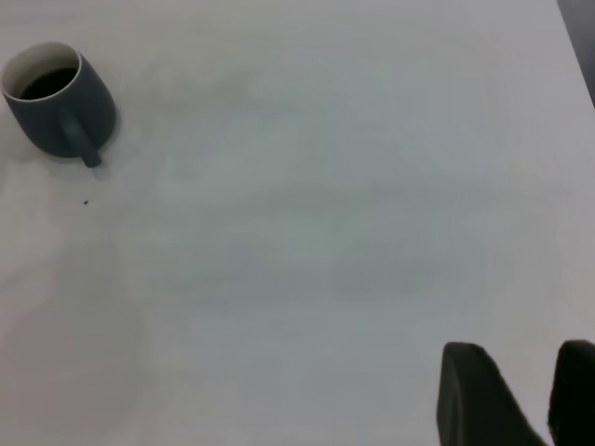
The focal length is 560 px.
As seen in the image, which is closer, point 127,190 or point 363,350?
point 363,350

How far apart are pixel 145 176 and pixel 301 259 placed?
18.8cm

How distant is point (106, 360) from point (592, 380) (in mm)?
441

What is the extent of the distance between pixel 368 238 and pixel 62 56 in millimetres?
344

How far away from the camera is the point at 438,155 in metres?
0.581

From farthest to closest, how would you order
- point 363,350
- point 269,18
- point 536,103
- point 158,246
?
1. point 269,18
2. point 536,103
3. point 158,246
4. point 363,350

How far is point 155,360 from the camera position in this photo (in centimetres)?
48.5

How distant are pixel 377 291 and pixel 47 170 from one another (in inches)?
14.15

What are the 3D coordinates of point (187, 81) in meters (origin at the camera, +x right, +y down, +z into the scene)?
(-0.119, -0.167, 0.645)

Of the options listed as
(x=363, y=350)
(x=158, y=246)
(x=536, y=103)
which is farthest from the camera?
(x=536, y=103)

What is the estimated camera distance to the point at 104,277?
526 mm

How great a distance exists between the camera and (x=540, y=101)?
0.612 metres

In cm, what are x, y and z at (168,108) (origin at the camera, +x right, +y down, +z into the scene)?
(-13.6, -13.2, 62.6)

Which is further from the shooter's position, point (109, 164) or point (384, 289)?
point (109, 164)

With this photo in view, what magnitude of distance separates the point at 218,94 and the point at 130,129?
0.104 m

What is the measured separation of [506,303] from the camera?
499mm

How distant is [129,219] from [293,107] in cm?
21.3

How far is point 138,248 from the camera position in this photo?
540 millimetres

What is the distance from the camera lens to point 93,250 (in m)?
0.541

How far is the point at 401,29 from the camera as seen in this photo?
0.674 m

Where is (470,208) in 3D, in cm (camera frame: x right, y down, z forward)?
(17.2, -1.9, 54.8)

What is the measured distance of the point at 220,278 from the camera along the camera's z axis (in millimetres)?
521

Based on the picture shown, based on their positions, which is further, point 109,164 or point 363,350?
point 109,164
